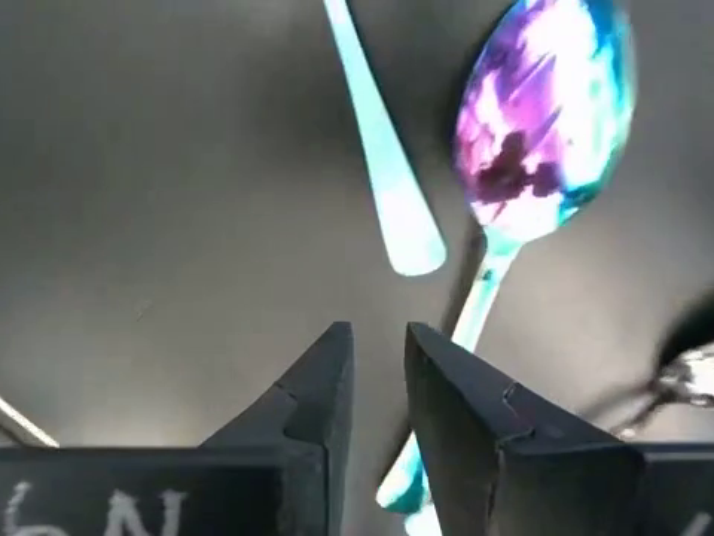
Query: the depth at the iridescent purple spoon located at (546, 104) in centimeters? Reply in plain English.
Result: The camera is 13.1 centimeters from the iridescent purple spoon located at (546, 104).
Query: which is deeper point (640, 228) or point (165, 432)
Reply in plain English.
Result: Point (165, 432) is farther.
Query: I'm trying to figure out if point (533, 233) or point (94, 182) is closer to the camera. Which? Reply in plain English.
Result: The nearer one is point (533, 233).
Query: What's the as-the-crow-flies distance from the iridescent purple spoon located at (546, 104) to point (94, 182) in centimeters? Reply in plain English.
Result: That's roughly 15.2 centimeters.
